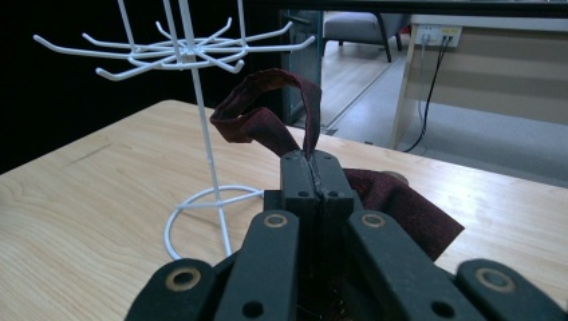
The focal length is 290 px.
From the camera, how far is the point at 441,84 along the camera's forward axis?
1347 mm

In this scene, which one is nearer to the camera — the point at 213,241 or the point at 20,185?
the point at 213,241

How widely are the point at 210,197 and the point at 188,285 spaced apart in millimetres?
352

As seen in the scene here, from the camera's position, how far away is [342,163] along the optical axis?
17.69 inches

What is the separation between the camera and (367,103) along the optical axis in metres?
2.205

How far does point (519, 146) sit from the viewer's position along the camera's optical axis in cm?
160.8

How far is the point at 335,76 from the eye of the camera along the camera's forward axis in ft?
8.956

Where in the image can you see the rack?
(204, 126)

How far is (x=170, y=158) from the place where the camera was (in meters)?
0.481

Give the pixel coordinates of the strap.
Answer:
(261,121)

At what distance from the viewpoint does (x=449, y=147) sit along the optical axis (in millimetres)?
1639

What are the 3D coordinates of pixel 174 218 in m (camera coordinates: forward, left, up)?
(0.364, 0.136, -0.073)

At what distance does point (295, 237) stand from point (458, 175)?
42.6 cm

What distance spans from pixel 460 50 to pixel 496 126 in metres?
0.847

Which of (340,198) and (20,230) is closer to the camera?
(340,198)

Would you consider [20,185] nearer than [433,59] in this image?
Yes

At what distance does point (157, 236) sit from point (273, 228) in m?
0.320

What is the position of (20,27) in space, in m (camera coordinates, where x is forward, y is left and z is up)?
(0.660, 0.598, 0.303)

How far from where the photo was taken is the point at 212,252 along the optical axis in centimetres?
32.0
